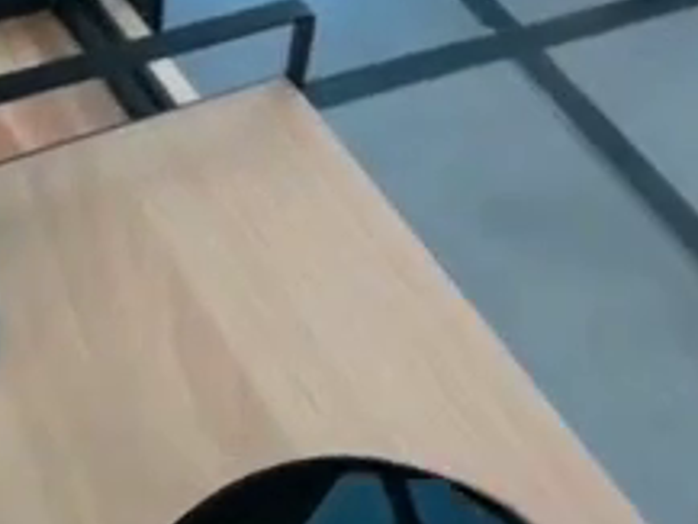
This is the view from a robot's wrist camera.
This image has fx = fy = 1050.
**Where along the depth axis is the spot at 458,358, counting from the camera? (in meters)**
0.320 meters

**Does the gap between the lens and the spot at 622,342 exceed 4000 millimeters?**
no

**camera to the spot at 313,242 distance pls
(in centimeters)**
34.1 centimeters

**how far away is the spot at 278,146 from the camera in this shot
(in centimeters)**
36.7 centimeters

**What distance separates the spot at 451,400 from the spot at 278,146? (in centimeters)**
11.4 centimeters

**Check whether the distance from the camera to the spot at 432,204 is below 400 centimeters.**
yes

